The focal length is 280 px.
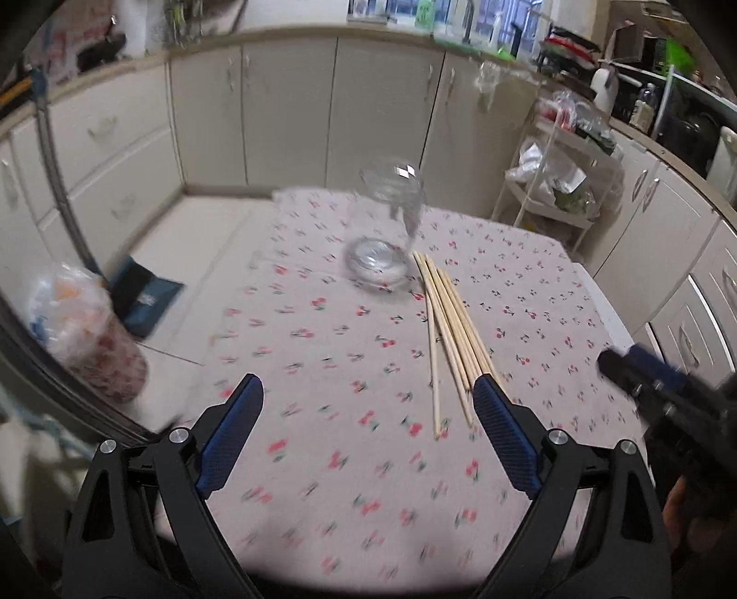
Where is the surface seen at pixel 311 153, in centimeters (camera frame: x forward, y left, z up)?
(102.4, 22.3, 59.0)

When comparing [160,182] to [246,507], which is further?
[160,182]

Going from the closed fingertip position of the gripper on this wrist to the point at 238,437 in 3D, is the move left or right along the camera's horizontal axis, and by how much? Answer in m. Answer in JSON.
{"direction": "left", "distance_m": 0.044}

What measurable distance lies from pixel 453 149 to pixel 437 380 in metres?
0.98

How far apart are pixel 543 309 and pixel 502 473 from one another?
0.24 metres

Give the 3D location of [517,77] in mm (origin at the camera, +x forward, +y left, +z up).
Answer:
(587, -470, 698)

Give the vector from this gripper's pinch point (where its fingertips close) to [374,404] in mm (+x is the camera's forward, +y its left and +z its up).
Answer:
(99, -6, -54)

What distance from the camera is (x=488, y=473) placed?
19.3 cm

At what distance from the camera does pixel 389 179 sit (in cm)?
26.4

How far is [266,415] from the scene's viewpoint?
20.8 cm

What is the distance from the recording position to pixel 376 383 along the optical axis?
24.4 cm

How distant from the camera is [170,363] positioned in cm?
64.0

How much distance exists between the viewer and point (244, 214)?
1.11 m

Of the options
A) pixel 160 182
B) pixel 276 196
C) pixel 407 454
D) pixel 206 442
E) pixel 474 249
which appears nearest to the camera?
pixel 206 442

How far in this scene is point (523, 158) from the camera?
0.77 meters

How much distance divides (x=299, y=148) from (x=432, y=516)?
118.9 centimetres

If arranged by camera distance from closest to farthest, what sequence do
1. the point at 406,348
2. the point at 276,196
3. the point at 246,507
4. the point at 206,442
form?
the point at 206,442 → the point at 246,507 → the point at 406,348 → the point at 276,196

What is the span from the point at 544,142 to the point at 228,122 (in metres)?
1.20

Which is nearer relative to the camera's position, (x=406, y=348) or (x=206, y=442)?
(x=206, y=442)

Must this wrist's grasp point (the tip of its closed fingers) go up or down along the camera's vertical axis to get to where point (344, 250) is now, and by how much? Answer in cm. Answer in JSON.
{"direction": "up", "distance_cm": 9.8}

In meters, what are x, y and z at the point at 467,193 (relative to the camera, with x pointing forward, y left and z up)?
(1.069, -0.416, 0.440)

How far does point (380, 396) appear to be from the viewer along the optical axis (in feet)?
0.77

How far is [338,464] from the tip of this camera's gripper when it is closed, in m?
0.11

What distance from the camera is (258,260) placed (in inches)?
12.71

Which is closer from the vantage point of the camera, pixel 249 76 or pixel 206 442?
pixel 206 442

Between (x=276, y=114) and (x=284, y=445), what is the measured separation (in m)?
1.12

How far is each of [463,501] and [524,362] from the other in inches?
6.60
